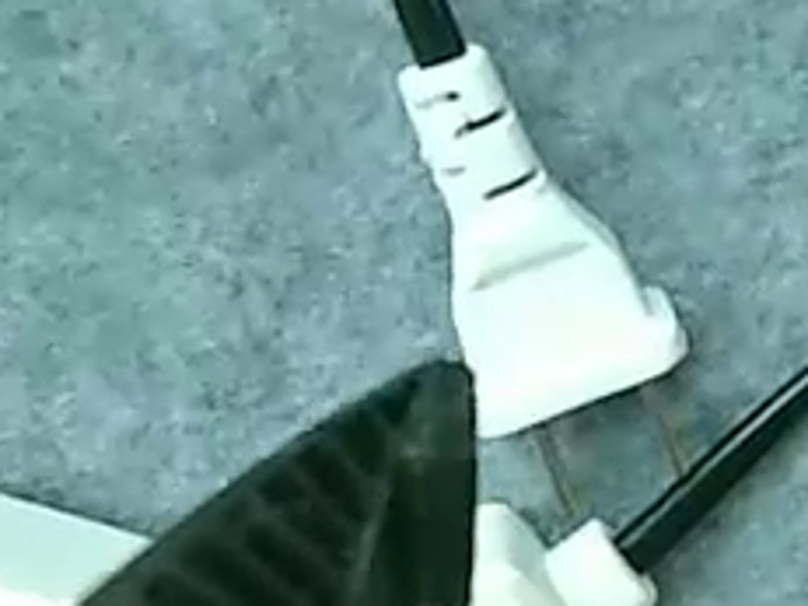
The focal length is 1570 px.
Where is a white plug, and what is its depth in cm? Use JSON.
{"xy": [557, 324], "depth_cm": 16.6}
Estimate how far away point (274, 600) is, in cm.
9.8
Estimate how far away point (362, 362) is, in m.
0.174
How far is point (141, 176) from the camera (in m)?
0.170
